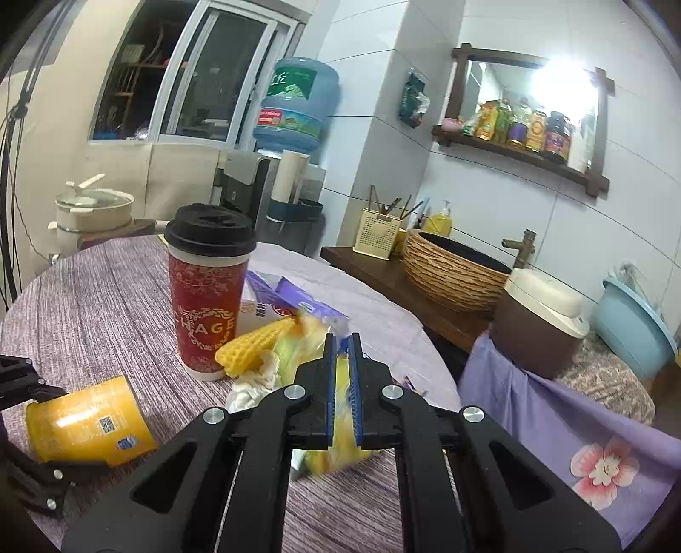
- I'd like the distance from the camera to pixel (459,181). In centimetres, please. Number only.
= 96.6
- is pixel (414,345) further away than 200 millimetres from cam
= yes
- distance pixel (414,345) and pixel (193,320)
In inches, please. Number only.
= 14.4
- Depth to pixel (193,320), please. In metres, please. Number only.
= 0.213
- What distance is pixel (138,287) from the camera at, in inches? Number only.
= 13.9
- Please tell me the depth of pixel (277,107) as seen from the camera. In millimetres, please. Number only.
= 769
